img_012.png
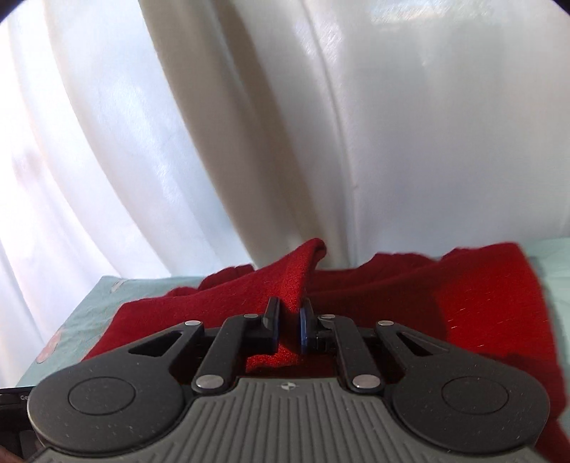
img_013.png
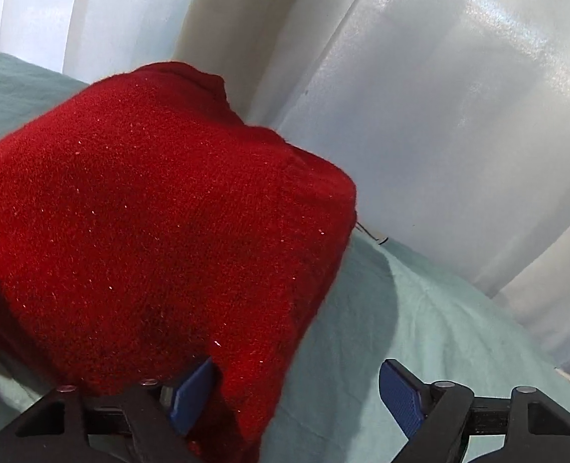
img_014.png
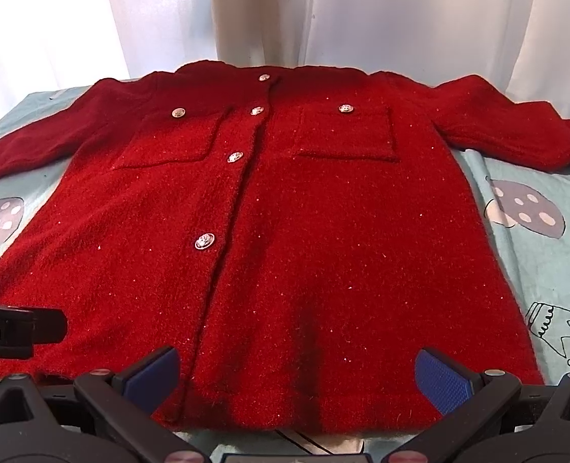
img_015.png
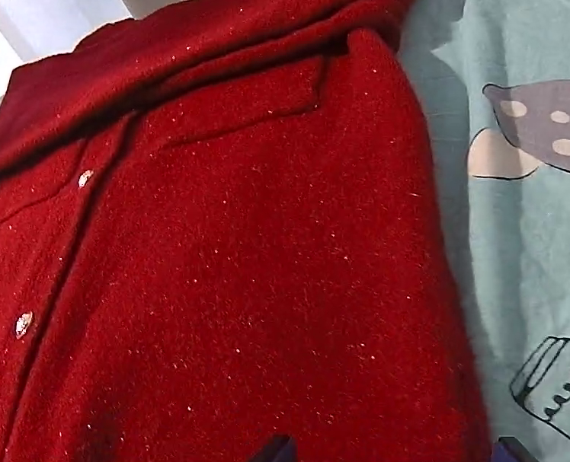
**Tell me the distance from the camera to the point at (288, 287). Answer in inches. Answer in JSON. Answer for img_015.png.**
{"answer_in": 8.9}

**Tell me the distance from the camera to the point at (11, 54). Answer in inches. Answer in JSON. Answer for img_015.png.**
{"answer_in": 28.0}

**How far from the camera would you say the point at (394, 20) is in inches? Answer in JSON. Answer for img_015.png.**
{"answer_in": 13.1}

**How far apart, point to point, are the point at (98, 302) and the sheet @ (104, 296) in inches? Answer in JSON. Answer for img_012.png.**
{"answer_in": 0.7}

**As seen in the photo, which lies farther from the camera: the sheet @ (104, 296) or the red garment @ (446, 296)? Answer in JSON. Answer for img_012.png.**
{"answer": "sheet"}

